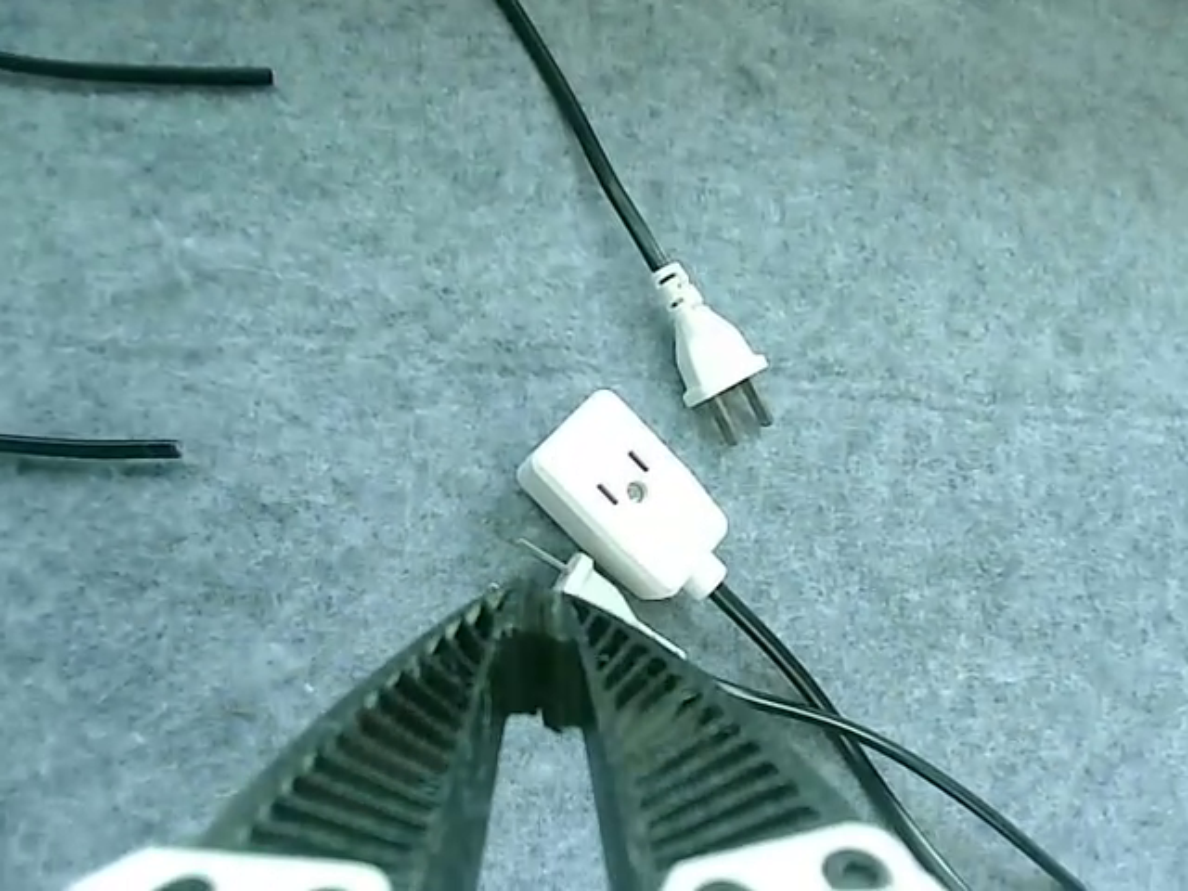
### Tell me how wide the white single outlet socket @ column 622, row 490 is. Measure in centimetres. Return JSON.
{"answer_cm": 3.2}

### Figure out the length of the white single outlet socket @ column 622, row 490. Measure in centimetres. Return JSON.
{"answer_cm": 5.6}

